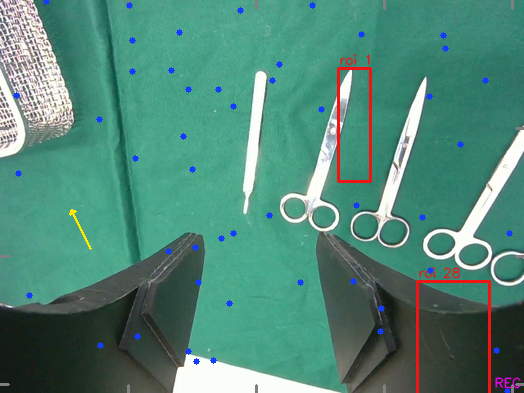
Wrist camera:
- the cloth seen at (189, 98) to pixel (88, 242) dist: 21.4 centimeters
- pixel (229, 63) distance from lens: 25.5 centimeters
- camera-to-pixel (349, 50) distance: 22.9 centimeters
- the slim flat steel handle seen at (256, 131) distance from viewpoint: 26.9 centimeters
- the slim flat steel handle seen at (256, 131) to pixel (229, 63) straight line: 5.8 centimeters
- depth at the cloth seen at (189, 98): 27.4 centimeters
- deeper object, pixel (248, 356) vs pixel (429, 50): Pixel (248, 356)
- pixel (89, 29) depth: 27.2 centimeters
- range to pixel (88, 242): 36.8 centimeters
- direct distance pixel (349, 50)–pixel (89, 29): 21.8 centimeters
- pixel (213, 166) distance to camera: 29.2 centimeters
